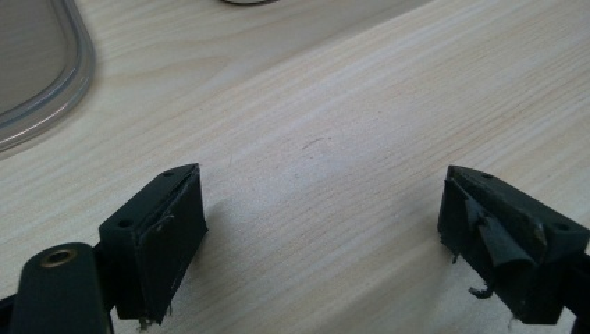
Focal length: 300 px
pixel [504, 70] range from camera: 13.7 centimeters
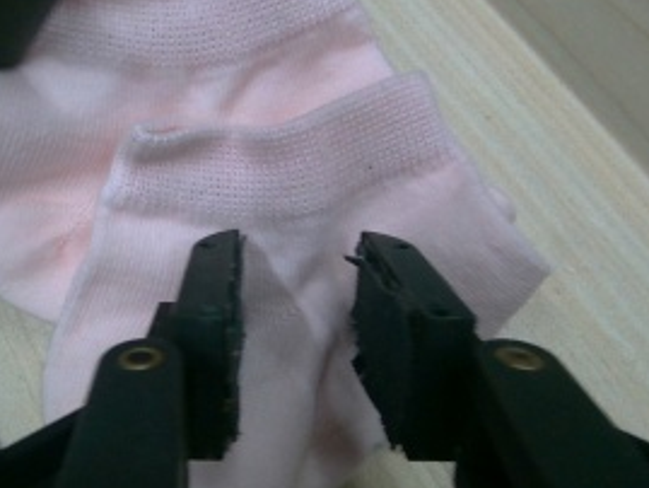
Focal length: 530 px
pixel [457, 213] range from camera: 9.6 centimeters
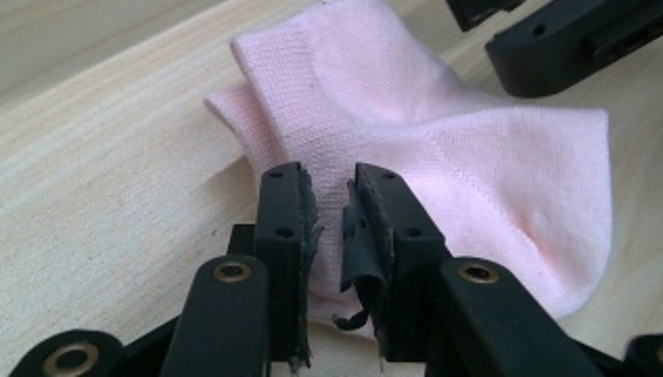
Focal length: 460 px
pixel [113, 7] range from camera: 15.0 centimeters
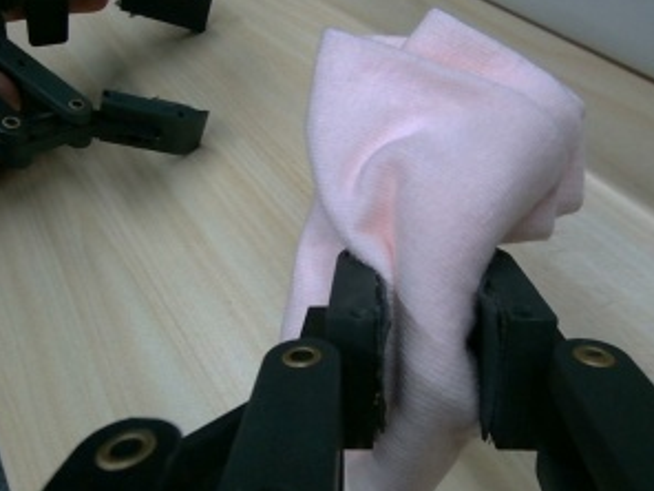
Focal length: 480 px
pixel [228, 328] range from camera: 17.8 centimeters
